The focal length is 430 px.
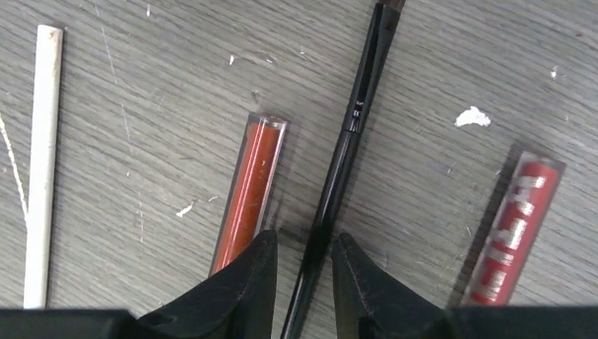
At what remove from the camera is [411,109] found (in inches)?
5.54

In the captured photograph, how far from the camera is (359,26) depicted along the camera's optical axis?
14.1 centimetres

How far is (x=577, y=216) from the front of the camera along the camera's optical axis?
0.441ft

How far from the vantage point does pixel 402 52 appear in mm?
139

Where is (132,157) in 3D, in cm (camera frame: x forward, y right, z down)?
(16.1, -6.2, -0.4)

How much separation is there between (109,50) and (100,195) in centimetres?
5.4

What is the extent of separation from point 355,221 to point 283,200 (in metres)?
0.026

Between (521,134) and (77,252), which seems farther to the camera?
(77,252)

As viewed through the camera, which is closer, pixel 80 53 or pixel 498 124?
pixel 498 124

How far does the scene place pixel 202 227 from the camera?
0.522 feet

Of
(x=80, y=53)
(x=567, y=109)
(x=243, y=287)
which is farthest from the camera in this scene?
(x=80, y=53)

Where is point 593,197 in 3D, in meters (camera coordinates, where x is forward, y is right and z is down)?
(0.133, 0.095, 0.009)

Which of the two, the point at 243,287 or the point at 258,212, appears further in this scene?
the point at 258,212

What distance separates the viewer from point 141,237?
16.5 centimetres

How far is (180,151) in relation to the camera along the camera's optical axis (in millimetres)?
157

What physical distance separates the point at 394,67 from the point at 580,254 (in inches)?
3.42

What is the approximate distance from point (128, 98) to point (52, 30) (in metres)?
0.035

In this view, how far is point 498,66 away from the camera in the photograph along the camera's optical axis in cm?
13.4

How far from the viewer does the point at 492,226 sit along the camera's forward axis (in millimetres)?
138

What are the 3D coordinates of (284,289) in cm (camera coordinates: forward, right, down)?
(15.6, -0.5, 4.4)

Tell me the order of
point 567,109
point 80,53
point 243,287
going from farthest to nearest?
point 80,53, point 567,109, point 243,287

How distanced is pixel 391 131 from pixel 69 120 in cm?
12.0
